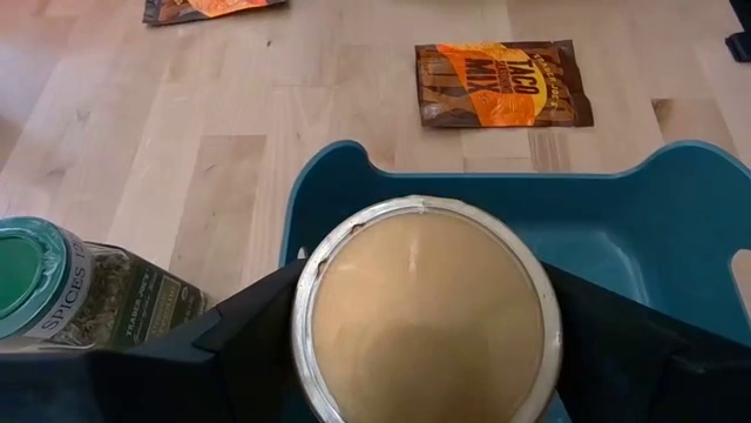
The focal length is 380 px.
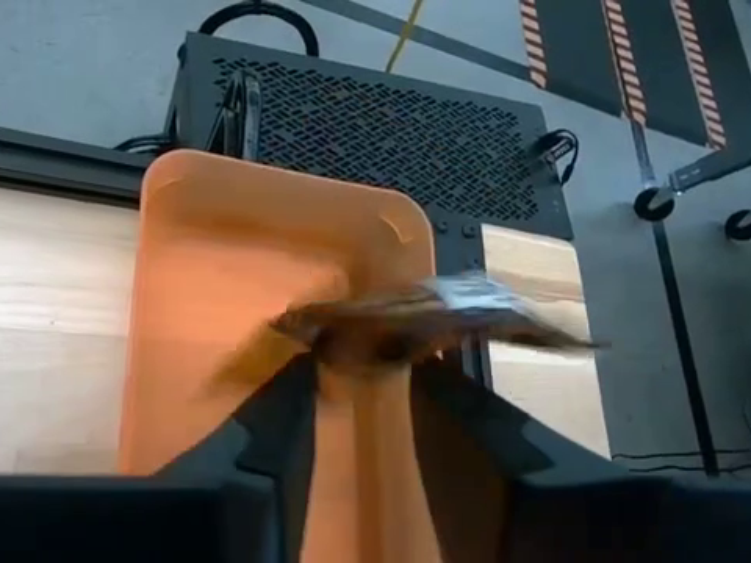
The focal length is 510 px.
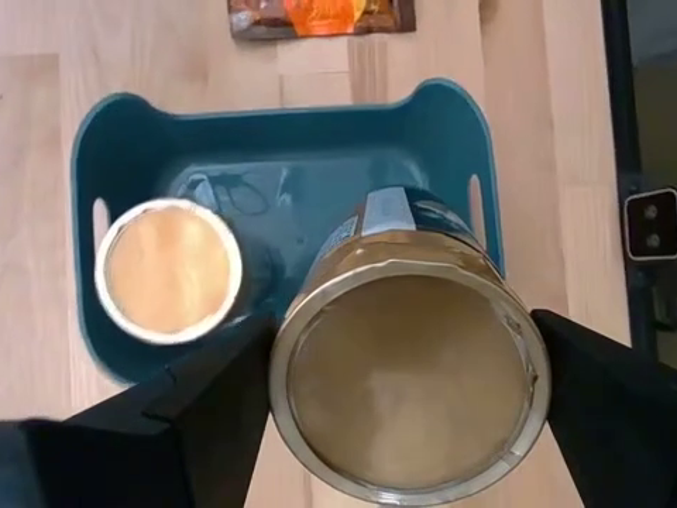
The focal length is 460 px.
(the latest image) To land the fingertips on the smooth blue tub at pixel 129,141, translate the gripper 130 millimetres to the left, 31 millimetres up and 147 millimetres forward.
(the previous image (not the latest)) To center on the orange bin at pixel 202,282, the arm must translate left.
